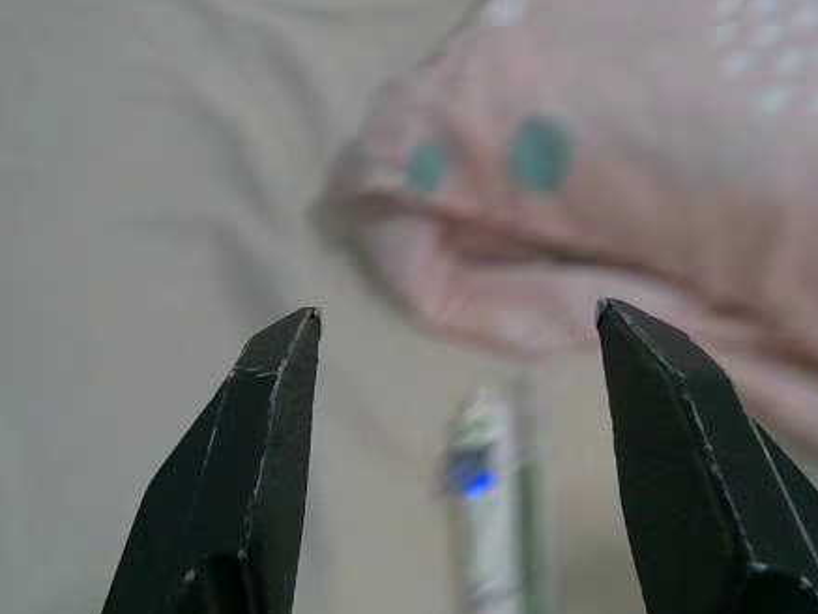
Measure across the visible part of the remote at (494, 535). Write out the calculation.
Physical size ≈ 4.7 cm
Edge pixels: (450, 541), (546, 529)
Size in pixels = √((546 - 450)² + (541 - 529)²) = 97 px
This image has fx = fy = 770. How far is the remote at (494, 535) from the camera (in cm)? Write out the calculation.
Distance from the camera = focal length · physical size / size in pixels = 770 · 4.7 / 97 = 37.3 cm
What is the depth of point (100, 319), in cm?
47.5
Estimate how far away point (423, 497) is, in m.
0.388
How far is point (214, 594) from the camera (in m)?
0.070
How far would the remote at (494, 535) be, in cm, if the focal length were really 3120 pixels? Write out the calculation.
Distance from the camera = focal length · physical size / size in pixels = 3120 · 4.7 / 97 = 151.2 cm
